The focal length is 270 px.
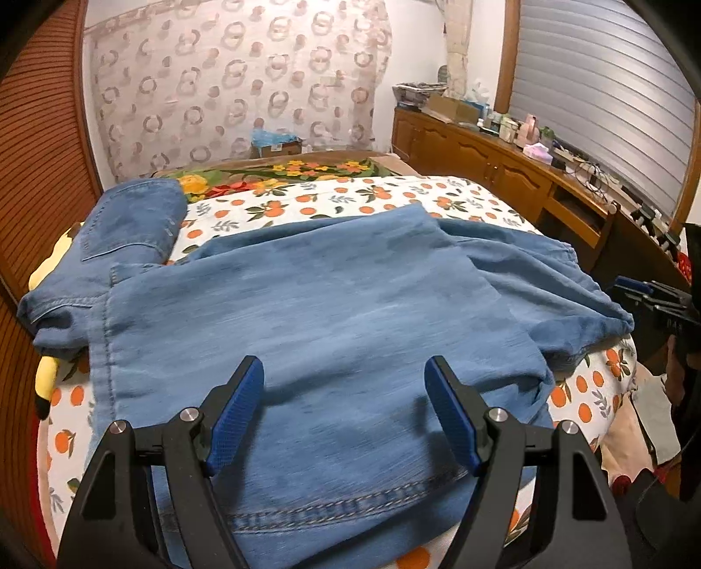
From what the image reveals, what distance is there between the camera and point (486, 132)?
136.9 cm

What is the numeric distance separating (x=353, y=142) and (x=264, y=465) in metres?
2.223

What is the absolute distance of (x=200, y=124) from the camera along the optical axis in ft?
4.759

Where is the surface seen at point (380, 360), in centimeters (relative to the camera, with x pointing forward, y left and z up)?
(15.5, -2.2, -3.8)

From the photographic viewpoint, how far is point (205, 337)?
0.543ft

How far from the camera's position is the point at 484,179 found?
4.324ft

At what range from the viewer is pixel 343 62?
1.437 metres

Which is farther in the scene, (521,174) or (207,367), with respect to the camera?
(521,174)

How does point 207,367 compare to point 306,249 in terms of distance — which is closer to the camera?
point 207,367

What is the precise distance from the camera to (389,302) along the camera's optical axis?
0.191m

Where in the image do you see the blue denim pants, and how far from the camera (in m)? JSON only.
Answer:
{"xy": [333, 315], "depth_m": 0.181}

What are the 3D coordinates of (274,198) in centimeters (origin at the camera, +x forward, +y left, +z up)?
(36.3, 9.7, 13.8)

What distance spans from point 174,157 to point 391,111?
1743 mm

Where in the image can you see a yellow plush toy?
[48,377]

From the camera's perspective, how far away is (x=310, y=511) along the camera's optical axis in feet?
0.284

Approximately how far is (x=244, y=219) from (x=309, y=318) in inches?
8.07

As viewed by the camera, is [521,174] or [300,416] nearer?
[300,416]

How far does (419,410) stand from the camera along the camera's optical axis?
0.416 feet

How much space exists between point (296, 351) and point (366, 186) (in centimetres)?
32.8

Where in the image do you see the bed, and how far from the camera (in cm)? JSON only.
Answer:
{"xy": [333, 193], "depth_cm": 38.0}
